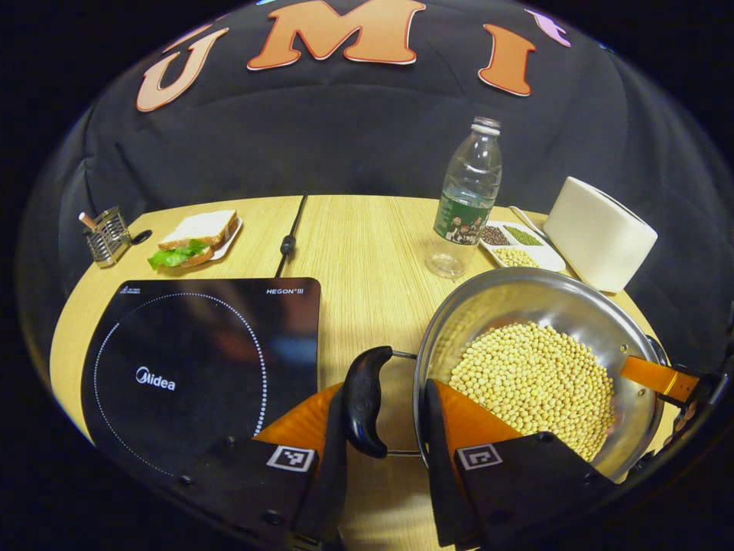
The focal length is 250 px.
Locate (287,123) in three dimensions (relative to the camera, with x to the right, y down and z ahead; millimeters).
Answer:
(-166, -350, 389)

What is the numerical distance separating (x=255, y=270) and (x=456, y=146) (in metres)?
0.47

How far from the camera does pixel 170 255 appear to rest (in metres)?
0.25

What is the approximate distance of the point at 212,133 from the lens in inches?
14.79

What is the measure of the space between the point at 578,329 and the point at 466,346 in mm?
148

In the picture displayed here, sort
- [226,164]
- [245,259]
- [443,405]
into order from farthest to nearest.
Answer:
[226,164] → [245,259] → [443,405]

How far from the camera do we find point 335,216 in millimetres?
413

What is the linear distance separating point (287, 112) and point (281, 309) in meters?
0.45

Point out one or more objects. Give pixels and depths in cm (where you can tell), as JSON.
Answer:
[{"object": "plate", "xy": [225, 247], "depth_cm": 31.1}, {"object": "cable", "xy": [290, 245]}, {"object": "steel pot", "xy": [542, 306], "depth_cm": 21.4}, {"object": "black induction cooktop", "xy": [198, 367], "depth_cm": 13.6}, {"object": "water bottle", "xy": [469, 191]}, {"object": "wire utensil holder", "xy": [106, 237]}]

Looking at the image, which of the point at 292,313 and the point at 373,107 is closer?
the point at 292,313

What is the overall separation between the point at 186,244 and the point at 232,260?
0.247 ft

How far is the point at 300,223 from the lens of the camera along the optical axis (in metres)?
0.39

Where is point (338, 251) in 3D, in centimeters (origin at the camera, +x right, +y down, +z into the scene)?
(-3.9, -3.7, 33.2)

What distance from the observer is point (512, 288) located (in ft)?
0.67

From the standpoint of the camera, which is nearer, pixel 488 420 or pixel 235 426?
pixel 488 420

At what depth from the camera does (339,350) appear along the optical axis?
0.701 feet

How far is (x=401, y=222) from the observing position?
1.341 ft

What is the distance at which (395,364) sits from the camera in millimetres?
205
